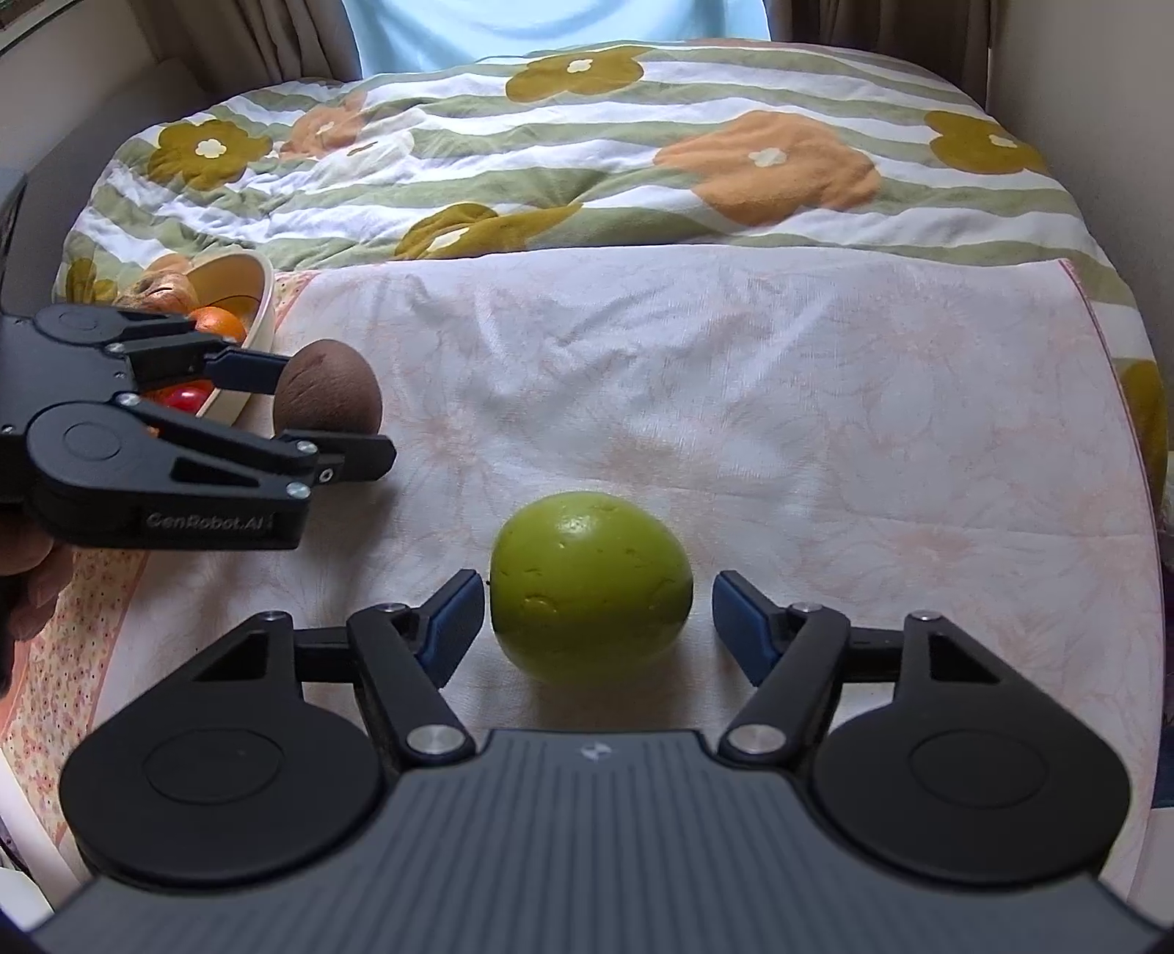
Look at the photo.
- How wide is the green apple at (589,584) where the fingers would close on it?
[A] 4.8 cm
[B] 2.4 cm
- A
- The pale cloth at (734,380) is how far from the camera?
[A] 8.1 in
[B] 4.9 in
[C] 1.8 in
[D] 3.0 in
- A
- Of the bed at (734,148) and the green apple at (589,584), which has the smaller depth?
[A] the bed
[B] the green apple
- B
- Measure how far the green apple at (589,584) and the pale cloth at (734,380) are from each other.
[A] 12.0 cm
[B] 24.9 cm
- A
